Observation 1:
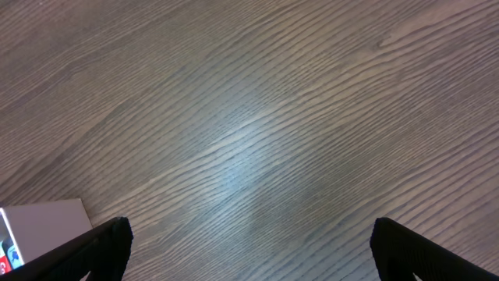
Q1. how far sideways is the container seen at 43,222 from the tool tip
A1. 22.5 cm left.

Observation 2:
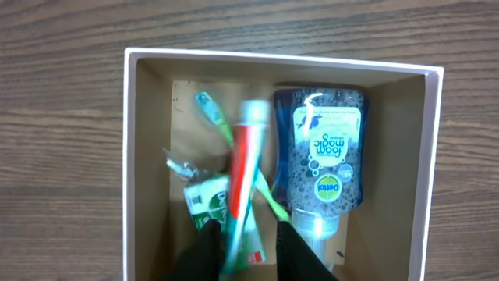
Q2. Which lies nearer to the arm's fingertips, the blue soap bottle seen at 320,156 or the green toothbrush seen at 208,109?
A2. The blue soap bottle.

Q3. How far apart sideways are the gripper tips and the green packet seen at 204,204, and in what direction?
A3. 3.7 cm left.

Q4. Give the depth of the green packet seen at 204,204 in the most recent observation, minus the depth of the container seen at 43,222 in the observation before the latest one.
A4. -6.3 cm.

